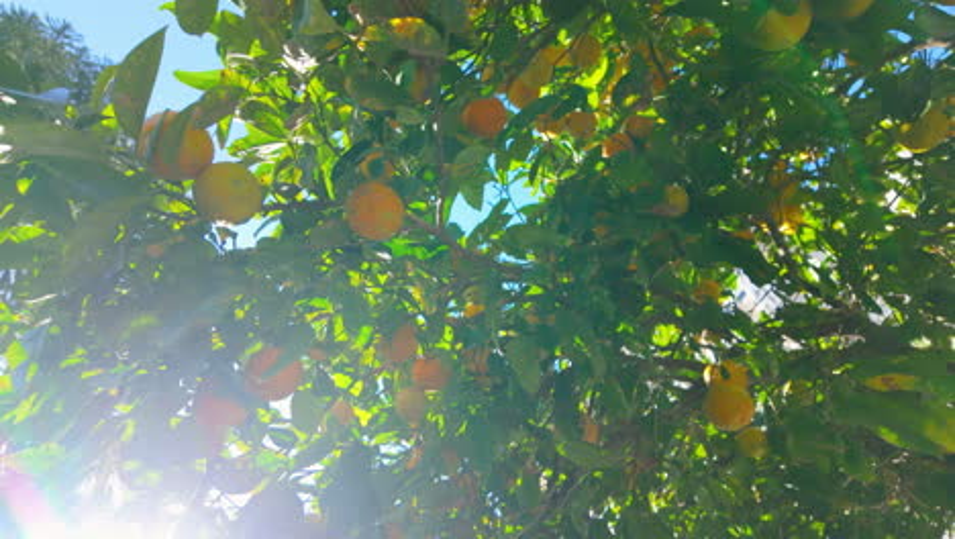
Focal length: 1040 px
1. Compute the depth of the green leaf seen at (137, 82) in camera coordinates. Tell me briefly.
Roughly 87.8cm from the viewpoint.
2. Depth estimate for the ripe orange seen at (184, 152), please. Tell me briefly.
100.6cm or so.
3. Could you tell me how far apart the spot at pixel (105, 180) and the green leaf seen at (137, 82) really are? Answer in a sentence.
That's roughly 10.8cm.
